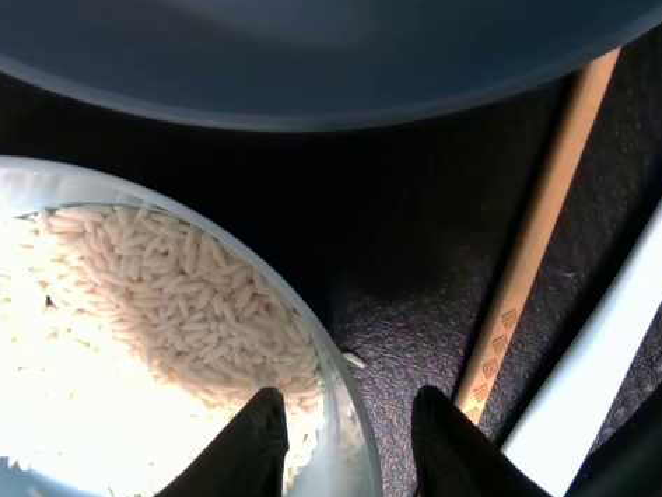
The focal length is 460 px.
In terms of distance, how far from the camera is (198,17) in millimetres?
101

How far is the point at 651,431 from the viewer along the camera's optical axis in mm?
120

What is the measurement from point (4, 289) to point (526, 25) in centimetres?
12.6

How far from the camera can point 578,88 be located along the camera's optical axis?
0.351ft

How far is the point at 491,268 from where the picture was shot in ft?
0.381

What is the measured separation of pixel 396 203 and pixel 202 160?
49 mm

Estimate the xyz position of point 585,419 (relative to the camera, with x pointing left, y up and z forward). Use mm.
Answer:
(-68, -45, 117)

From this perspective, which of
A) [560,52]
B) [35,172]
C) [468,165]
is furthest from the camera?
[468,165]

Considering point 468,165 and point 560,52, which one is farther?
point 468,165

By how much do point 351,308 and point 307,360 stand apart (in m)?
0.020

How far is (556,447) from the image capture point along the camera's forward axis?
118 millimetres

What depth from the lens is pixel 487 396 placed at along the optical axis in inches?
4.66

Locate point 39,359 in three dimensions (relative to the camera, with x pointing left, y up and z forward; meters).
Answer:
(0.070, -0.027, 0.111)

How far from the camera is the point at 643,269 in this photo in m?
0.109

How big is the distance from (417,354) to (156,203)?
7.5 cm

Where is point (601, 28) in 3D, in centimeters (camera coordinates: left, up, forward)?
(-4.4, 3.6, 7.1)

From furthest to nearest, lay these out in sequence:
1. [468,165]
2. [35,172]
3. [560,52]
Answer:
[468,165] > [35,172] > [560,52]

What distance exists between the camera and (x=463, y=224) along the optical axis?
4.51 inches

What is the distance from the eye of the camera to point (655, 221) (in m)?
0.109

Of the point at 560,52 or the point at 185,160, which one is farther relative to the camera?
the point at 185,160

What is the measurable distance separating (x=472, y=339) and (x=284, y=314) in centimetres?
5.2

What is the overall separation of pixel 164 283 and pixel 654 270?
4.66 inches

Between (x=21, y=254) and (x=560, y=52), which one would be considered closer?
(x=560, y=52)
